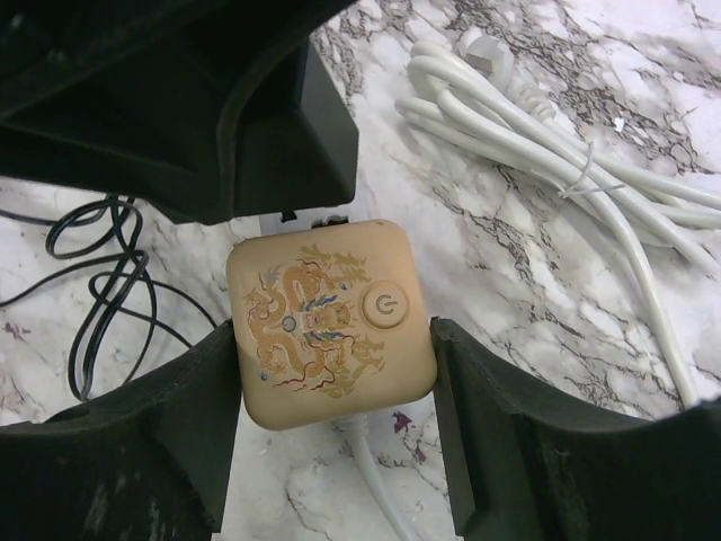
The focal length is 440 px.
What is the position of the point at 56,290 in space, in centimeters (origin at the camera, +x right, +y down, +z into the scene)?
(-16.0, 0.9, 22.7)

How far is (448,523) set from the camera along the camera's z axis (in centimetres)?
19.7

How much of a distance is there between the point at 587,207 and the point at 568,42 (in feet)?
0.361

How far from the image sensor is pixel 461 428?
112mm

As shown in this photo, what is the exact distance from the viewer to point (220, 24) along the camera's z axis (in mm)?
69

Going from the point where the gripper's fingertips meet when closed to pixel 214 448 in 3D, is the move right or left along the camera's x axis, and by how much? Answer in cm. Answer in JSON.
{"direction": "left", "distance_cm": 3.1}

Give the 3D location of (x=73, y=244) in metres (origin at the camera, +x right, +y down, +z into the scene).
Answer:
(-0.154, -0.016, 0.233)

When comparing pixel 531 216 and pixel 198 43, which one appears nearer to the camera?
pixel 198 43

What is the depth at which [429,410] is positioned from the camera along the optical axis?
0.682ft

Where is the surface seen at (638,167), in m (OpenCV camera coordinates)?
(0.132, -0.051, 0.210)

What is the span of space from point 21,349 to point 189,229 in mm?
103

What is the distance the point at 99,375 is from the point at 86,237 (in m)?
0.074

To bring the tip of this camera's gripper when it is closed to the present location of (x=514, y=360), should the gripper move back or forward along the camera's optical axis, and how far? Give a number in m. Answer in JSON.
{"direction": "forward", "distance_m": 0.063}

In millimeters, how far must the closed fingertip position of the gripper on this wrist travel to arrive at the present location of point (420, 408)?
81

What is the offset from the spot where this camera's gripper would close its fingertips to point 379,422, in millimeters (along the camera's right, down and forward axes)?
(13, 50, 58)

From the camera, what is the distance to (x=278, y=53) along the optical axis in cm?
7.1

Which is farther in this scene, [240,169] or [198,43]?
[240,169]

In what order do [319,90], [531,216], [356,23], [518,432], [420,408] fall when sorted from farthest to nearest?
[356,23], [531,216], [420,408], [319,90], [518,432]

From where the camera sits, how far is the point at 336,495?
20.1 centimetres

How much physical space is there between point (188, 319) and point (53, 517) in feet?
0.563

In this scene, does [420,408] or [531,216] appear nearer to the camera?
[420,408]

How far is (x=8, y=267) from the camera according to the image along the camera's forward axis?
231 millimetres

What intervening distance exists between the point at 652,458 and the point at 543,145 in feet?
0.600

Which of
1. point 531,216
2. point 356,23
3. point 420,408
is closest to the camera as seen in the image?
point 420,408

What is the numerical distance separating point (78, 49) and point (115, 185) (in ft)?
0.203

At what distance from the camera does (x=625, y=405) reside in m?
0.206

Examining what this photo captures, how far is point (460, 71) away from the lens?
0.646 feet
